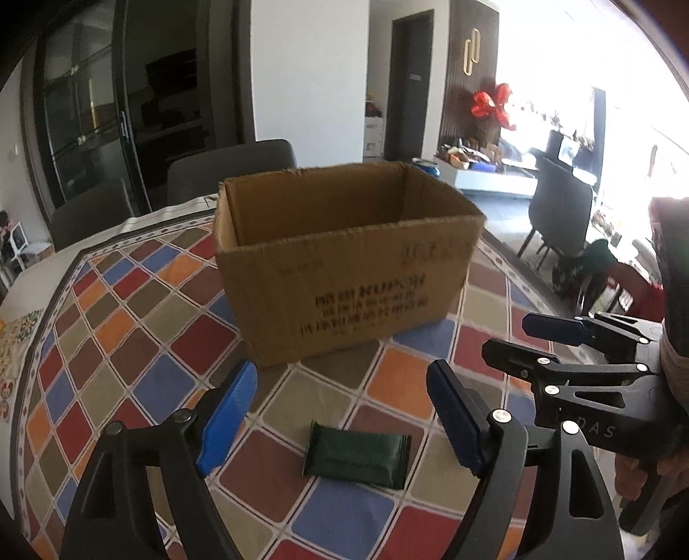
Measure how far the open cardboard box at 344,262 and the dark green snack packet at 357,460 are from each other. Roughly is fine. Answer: 16 centimetres
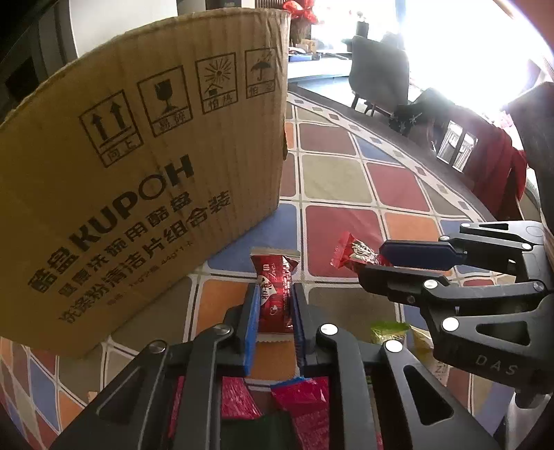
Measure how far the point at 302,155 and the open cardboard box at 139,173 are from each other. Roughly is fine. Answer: 19 centimetres
